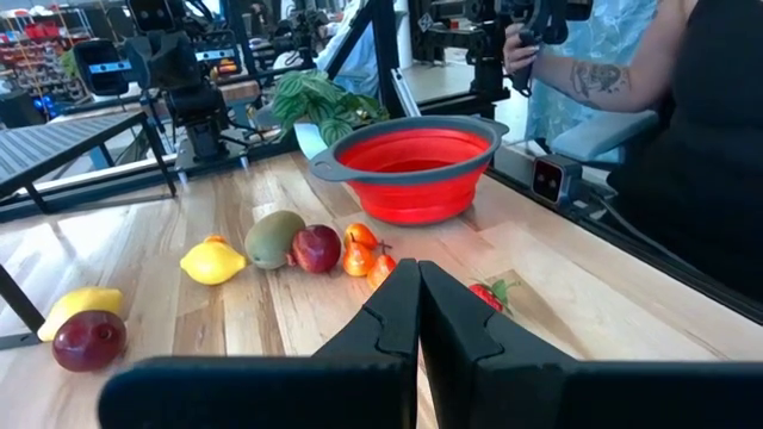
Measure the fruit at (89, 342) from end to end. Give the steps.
Actual size ~ 4.7 cm
Endpoints: (89, 311), (89, 371)
Size in pixels = 371 - 311 = 60 px
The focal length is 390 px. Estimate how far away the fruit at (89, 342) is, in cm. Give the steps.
Depth = focal length * actual size / size in pixels = 390 * 4.7 / 60 = 30.6 cm
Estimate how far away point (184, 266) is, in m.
0.395
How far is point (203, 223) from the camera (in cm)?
53.4
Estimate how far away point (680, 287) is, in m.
0.310
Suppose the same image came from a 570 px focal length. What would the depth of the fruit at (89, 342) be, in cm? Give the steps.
Depth = focal length * actual size / size in pixels = 570 * 4.7 / 60 = 44.6 cm
